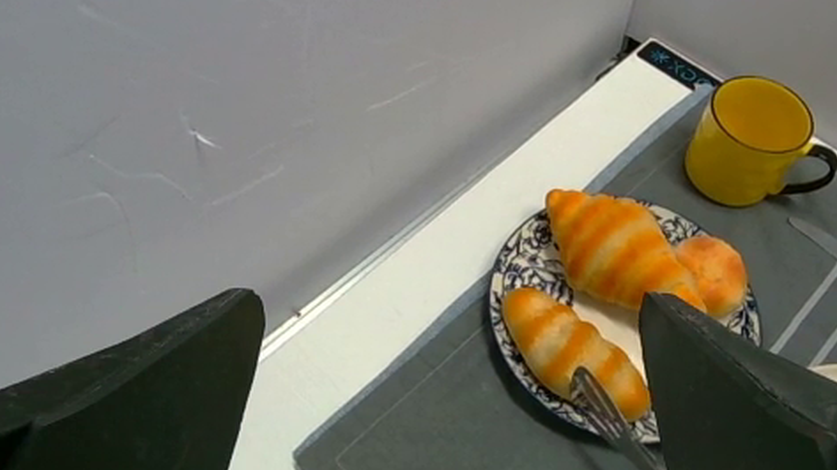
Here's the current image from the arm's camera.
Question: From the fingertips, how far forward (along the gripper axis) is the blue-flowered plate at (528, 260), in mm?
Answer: 260 mm.

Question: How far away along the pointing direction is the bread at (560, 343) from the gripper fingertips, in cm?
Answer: 17.0 cm.

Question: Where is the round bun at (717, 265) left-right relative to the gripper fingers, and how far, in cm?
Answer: Right by 19.3 cm.

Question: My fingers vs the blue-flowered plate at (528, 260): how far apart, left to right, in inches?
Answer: Right by 1.9 in.

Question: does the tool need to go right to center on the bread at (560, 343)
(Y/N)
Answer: Y.

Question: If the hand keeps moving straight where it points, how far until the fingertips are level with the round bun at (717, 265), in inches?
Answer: 9.4 in.

